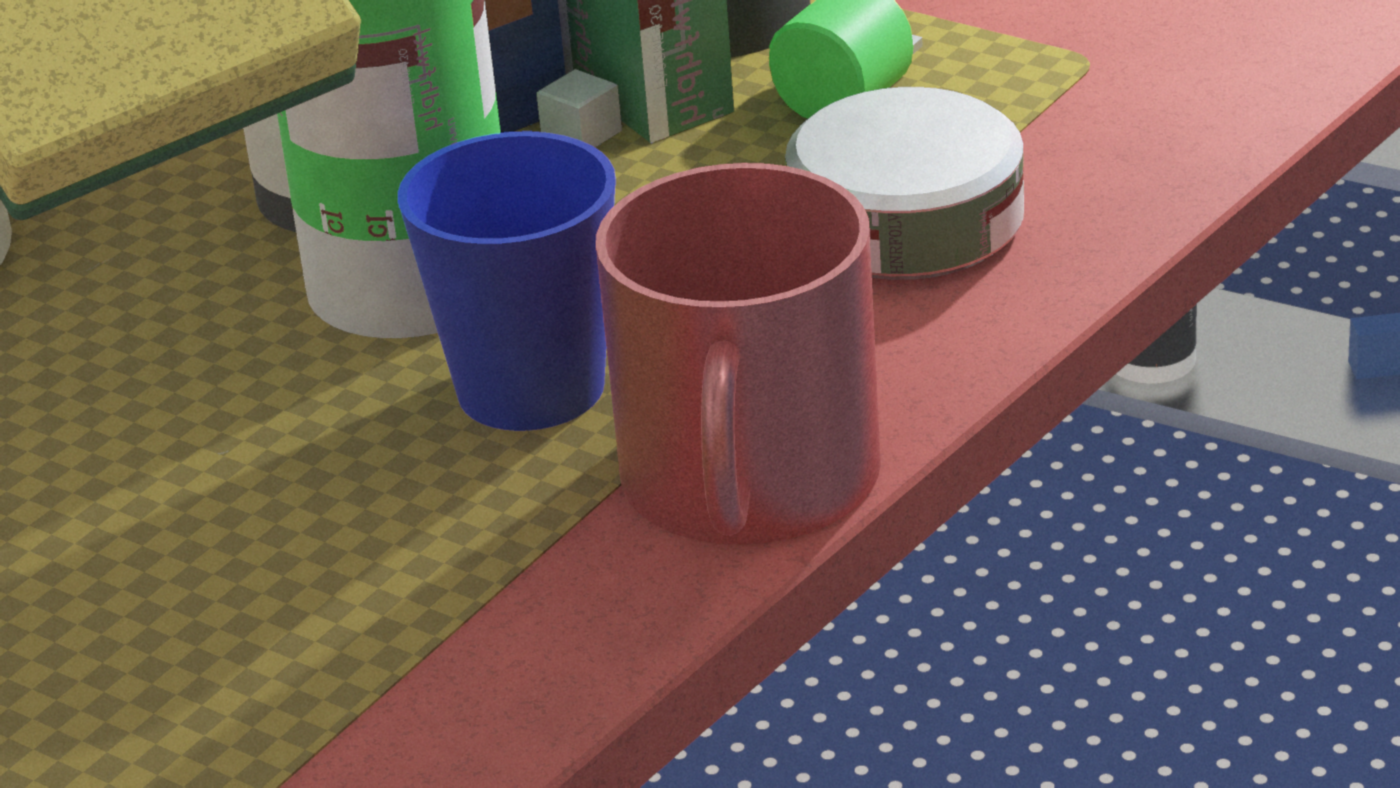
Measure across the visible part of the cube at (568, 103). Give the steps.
Physical span ≈ 3.3 cm
Opposite edges: (537, 94), (620, 118)
Span in pixels = √((620 − 537)² + (118 − 94)²) = 86 px
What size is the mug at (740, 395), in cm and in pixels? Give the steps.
Physical span ≈ 12.3 cm
Opposite edges: (728, 164), (748, 543)
Span in pixels = √((748 − 728)² + (543 − 164)²) = 380 px
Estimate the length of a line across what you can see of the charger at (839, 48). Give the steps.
Physical span ≈ 5.6 cm
Opposite edges: (771, 75), (908, 22)
Span in pixels = √((908 − 771)² + (75 − 22)²) = 147 px
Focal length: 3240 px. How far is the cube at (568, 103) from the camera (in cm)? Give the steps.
Distance = focal length × physical span / span in pixels = 3240 × 3.3 / 86 = 124.3 cm
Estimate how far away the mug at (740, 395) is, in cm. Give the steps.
Distance = focal length × physical span / span in pixels = 3240 × 12.3 / 380 = 104.9 cm
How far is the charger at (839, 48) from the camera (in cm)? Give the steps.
Distance = focal length × physical span / span in pixels = 3240 × 5.6 / 147 = 123.4 cm
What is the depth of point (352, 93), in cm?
108.6
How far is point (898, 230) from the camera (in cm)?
113.2
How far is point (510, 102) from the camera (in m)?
1.248
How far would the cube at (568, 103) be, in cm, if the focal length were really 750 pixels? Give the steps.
Distance = focal length × physical span / span in pixels = 750 × 3.3 / 86 = 28.8 cm
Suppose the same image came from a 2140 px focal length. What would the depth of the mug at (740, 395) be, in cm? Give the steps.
Distance = focal length × physical span / span in pixels = 2140 × 12.3 / 380 = 69.3 cm
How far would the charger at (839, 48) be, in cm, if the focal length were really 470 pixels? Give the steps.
Distance = focal length × physical span / span in pixels = 470 × 5.6 / 147 = 17.9 cm
